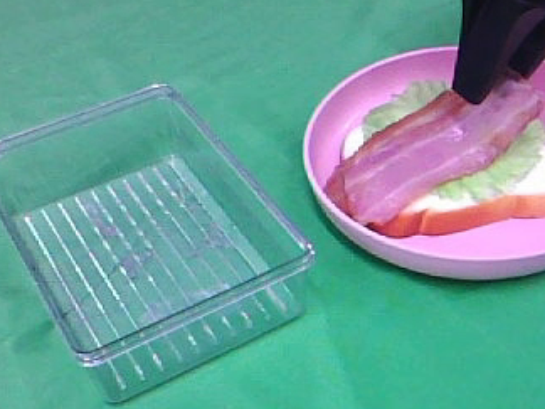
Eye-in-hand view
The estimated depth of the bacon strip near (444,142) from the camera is 51.4 centimeters.
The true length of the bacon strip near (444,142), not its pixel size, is 14.1 centimeters.
